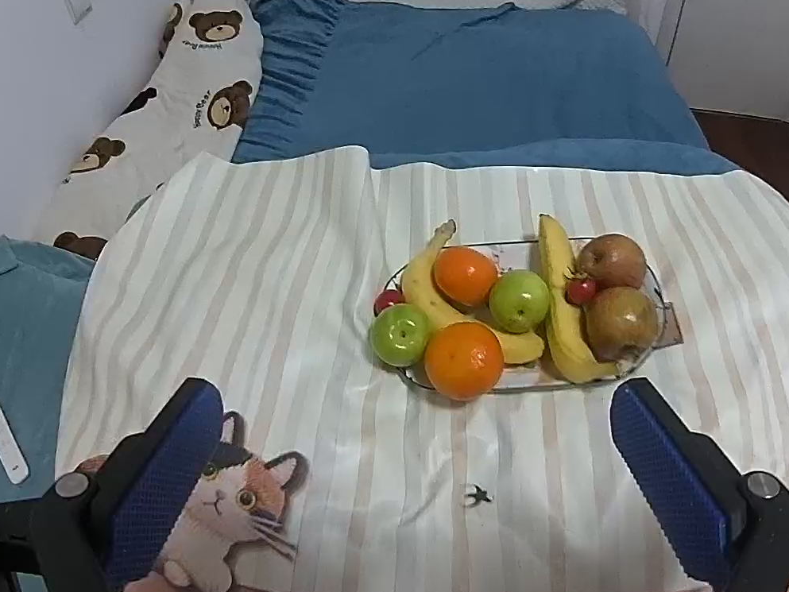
(1) The green fruit at pixel [400, 330] is where the brown fruit at pixel [620, 316] has to end up. Which way does it move, left or right?
a: left b: right
Solution: a
(2) Measured from the camera's view, what's the offset of the brown fruit at pixel [620, 316] from the fruit plate at pixel [510, 255] in left/right, up/down and forward/back?
a: left 2.8 inches, then down 1.9 inches, then back 4.7 inches b: right 2.8 inches, then up 1.9 inches, then back 4.7 inches c: left 2.8 inches, then up 1.9 inches, then back 4.7 inches d: right 2.8 inches, then down 1.9 inches, then back 4.7 inches
Solution: d
(3) Is the green fruit at pixel [400, 330] thinner than 0.82 inches in width?
a: Yes b: No
Solution: b
